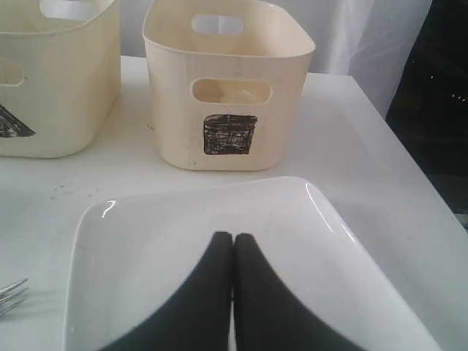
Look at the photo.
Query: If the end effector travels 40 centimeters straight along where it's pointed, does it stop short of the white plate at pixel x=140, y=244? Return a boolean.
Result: False
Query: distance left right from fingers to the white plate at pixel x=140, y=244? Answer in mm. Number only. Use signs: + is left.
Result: 83
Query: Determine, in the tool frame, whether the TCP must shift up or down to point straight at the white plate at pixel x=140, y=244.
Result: down
